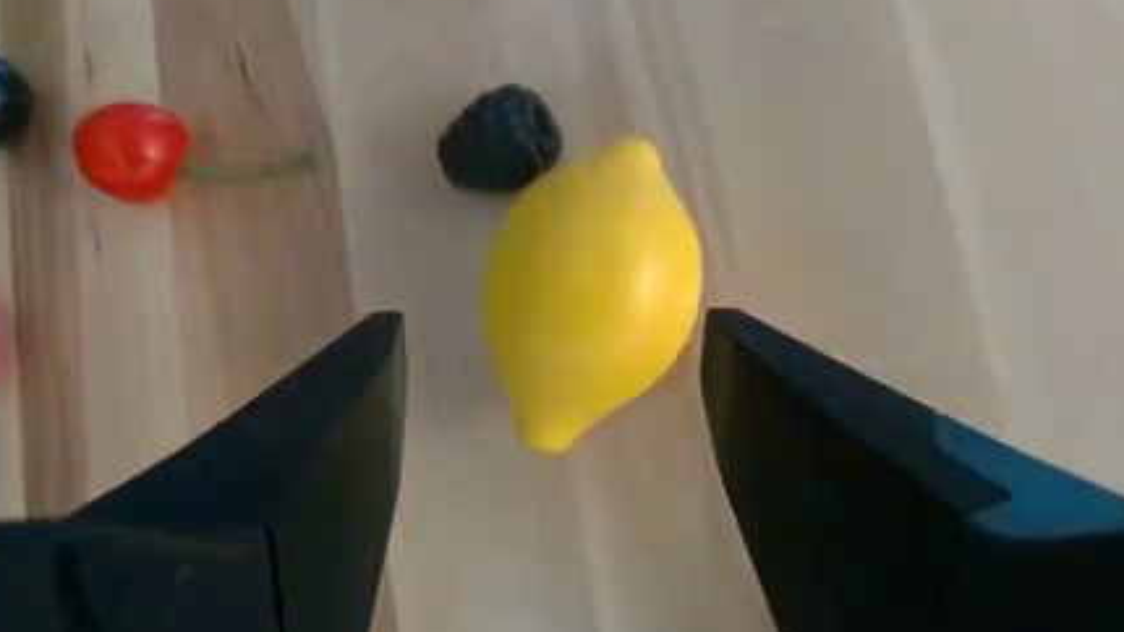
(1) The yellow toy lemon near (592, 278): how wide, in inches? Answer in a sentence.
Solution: To fit around the yellow toy lemon near (592, 278), the fingers should spread 1.7 inches.
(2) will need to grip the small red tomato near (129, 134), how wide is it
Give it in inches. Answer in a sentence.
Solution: The small red tomato near (129, 134) is approximately 1.0 inches in width.
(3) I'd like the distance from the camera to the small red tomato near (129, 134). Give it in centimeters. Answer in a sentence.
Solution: Seen from the camera, the small red tomato near (129, 134) lies at a depth of 19.0 centimeters.
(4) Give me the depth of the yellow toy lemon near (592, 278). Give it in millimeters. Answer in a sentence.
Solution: Measured from the camera, the yellow toy lemon near (592, 278) is 152 millimeters away.
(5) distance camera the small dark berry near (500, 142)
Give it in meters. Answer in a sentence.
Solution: From the viewpoint of this photo, the small dark berry near (500, 142) is 0.180 meters away.
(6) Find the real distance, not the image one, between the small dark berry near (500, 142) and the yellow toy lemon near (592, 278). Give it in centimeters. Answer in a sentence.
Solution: Measured point to point, the small dark berry near (500, 142) and the yellow toy lemon near (592, 278) are 4.2 centimeters apart.
